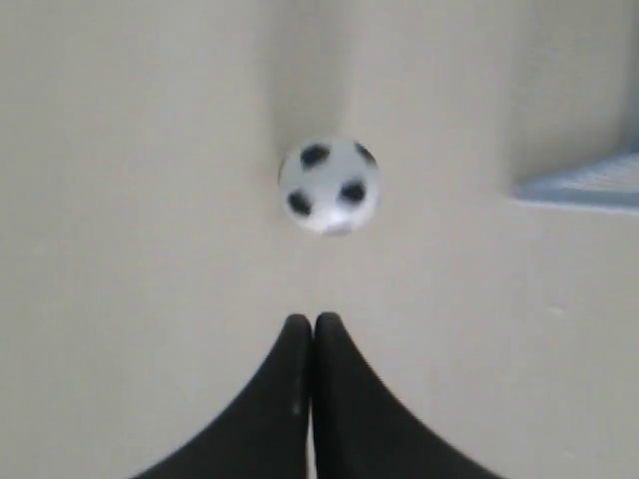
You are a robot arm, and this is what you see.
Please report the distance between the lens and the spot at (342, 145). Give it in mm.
179

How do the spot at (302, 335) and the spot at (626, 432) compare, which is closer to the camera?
spot at (302, 335)

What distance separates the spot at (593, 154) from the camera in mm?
233

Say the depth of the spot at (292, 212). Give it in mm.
176

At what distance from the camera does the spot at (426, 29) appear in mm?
182

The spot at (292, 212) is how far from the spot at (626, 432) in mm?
251

